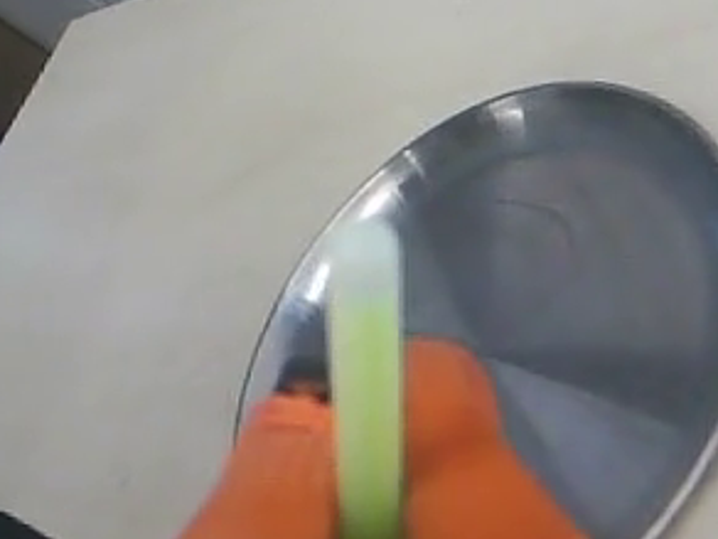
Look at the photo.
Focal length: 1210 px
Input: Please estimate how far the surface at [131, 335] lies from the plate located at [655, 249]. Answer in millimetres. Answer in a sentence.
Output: That's roughly 311 millimeters.
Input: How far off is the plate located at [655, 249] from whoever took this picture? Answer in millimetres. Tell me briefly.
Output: Roughly 450 millimeters.
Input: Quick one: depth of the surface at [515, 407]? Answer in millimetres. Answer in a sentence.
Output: It's roughly 456 millimeters from the lens.
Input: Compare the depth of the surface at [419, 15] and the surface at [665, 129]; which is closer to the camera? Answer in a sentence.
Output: The surface at [665, 129] is closer to the camera.
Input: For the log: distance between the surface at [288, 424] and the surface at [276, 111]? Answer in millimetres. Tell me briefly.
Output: approx 590 millimeters
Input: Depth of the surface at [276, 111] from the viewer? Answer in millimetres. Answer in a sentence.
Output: The camera is 682 millimeters from the surface at [276, 111].
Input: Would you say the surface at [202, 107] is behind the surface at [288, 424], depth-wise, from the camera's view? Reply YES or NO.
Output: YES.
